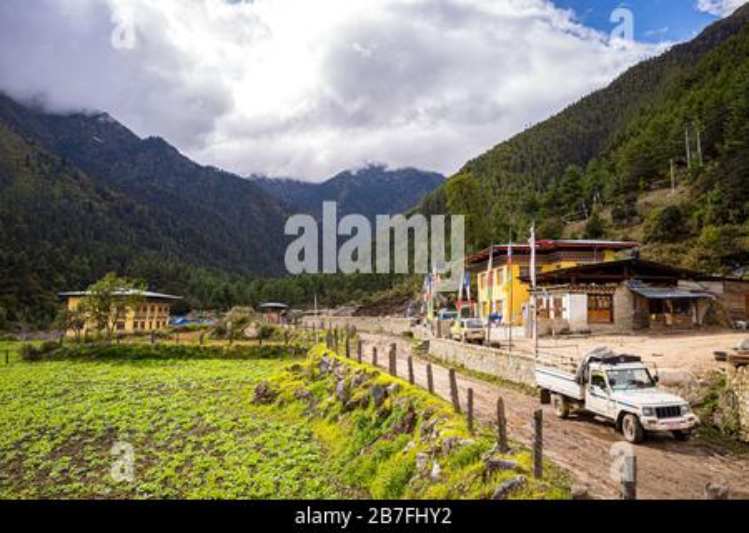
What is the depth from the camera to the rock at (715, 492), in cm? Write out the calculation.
Edge pixels: (704, 490), (729, 492)
Real size parallel to the image plane ≈ 35.9 cm
Size in pixels = √((729 − 704)² + (492 − 490)²) = 25 px
Focal length ≈ 500 px
Depth = focal length × real size / size in pixels = 500 × 35.9 / 25 = 718.0 cm
